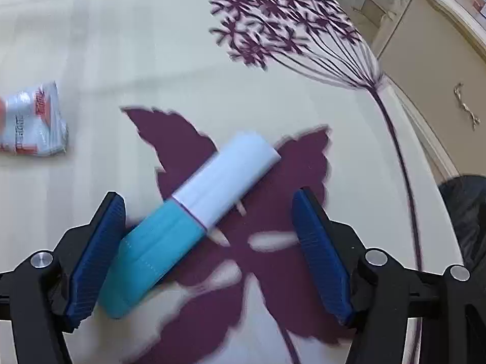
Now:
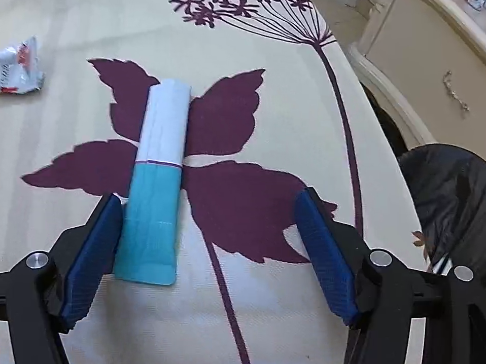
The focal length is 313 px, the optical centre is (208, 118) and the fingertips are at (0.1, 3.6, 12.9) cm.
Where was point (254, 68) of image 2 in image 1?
[318, 124]
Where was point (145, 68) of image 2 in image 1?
[194, 123]
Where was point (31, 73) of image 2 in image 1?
[53, 130]
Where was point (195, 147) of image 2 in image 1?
[263, 226]
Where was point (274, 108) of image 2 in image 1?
[342, 175]
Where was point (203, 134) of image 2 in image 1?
[269, 209]
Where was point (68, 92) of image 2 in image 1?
[101, 151]
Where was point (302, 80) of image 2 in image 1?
[364, 137]
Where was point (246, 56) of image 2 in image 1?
[302, 106]
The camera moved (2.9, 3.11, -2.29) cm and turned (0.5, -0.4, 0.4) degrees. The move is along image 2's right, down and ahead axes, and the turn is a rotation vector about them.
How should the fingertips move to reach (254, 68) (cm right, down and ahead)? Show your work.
In image 1: (318, 124)
Lens distortion: small
Corrected for the turn = (318, 124) rotated by (-0.5, 0.4, -0.4) degrees = (321, 126)
Parallax in x = 321 − 254 = 67 px
Pixels from centre = 321 − 208 = 113 px
Depth = (focal length × move right − pixels from centre × move ahead) ÷ parallax = (313 × 2.9 − 113 × (-2.29)) ÷ 67 = (907.7 − (-258.77)) ÷ 67 = 1166.47 ÷ 67 = 17.4 cm
Right of the camera ≈ 2.7 cm
Down from the camera ≈ -2.9 cm
From the fingertips = (right, down, depth) − fingertips = (2.7, -2.9, 17.4) − (0.1, 3.6, 12.9) = (2.6, -6.5, 4.5) cm
Between the fingers? no
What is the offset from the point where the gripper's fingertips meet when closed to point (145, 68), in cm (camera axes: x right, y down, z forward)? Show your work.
In image 1: (194, 123)
Lens distortion: small
Corrected for the turn = (194, 123) rotated by (-0.5, 0.4, -0.4) degrees = (196, 126)
Parallax in y = 126 − 68 = 58 px
Pixels from centre = 126 − 118 = 8 px
Depth = (focal length × move down − pixels from centre × move ahead) ÷ parallax = (313 × 3.11 − 8 × (-2.29)) ÷ 58 = (973.43 − (-18.32)) ÷ 58 = 991.75 ÷ 58 = 17.1 cm
Right of the camera = (x − centre x) × depth ÷ focal length = (145 − 208) × 17.1 ÷ 313 = -3.4 cm
Down from the camera = (y − centre y) × depth ÷ focal length = (68 − 118) × 17.1 ÷ 313 = -2.7 cm
From the fingertips = (right, down, depth) − fingertips = (-3.4, -2.7, 17.1) − (0.1, 3.6, 12.9) = (-3.5, -6.3, 4.2) cm
Between the fingers? no
